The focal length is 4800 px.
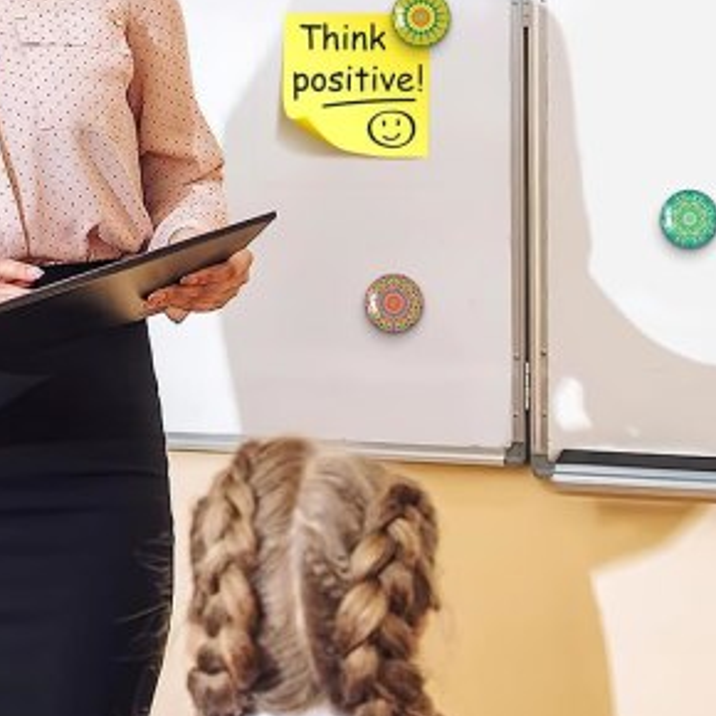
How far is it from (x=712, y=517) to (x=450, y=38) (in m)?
0.71

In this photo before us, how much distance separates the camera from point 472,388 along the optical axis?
6236 mm

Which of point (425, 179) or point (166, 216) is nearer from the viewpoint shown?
point (166, 216)

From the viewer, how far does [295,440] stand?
3584 millimetres

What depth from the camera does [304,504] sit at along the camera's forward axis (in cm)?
346

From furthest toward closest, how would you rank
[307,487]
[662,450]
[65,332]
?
1. [662,450]
2. [65,332]
3. [307,487]

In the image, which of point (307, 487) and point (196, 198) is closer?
point (307, 487)

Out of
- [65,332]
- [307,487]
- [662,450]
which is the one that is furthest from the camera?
[662,450]

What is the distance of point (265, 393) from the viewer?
6.43 metres

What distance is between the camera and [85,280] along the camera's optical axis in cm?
433

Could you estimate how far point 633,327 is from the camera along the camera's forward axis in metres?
6.11

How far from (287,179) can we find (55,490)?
145 cm

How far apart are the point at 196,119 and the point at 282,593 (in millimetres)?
1839

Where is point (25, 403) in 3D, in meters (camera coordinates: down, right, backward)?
(0.05, -0.34, -4.95)

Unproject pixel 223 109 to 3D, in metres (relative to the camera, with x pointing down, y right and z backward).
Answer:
(-0.33, -0.18, -6.41)

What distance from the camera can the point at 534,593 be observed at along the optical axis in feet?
20.6

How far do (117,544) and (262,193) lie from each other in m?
1.45

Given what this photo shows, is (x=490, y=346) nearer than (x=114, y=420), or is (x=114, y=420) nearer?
(x=114, y=420)

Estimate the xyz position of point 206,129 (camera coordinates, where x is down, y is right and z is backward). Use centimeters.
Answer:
(-25, -17, -528)

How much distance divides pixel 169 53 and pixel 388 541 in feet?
6.03

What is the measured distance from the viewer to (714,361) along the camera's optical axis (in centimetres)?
606

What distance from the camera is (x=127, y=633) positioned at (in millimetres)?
5001

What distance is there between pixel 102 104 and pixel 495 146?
1249 mm
